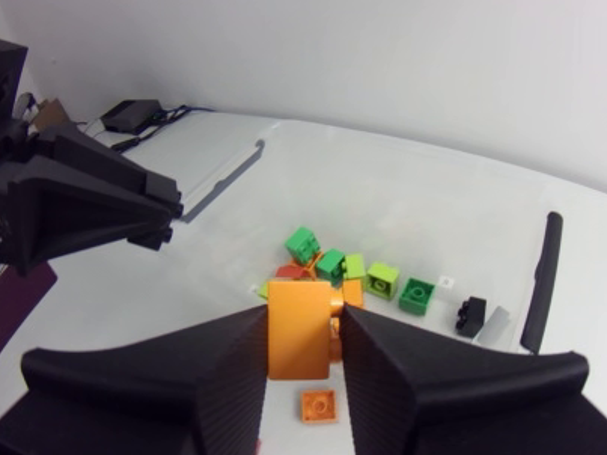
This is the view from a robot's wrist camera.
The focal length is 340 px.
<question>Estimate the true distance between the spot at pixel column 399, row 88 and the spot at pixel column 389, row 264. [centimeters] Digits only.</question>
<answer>31.4</answer>
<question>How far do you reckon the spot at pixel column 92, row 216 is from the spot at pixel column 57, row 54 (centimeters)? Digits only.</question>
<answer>176.9</answer>
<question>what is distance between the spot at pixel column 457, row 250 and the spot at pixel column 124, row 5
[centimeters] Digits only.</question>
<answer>102.5</answer>
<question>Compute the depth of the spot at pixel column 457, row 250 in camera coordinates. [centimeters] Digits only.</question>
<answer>39.8</answer>
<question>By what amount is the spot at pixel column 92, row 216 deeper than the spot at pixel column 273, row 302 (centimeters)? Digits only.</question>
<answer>3.9</answer>
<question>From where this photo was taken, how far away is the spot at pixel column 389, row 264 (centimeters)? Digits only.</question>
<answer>40.3</answer>
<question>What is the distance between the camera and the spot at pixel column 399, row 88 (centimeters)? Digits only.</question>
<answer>53.1</answer>
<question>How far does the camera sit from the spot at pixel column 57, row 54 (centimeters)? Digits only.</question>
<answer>121.1</answer>
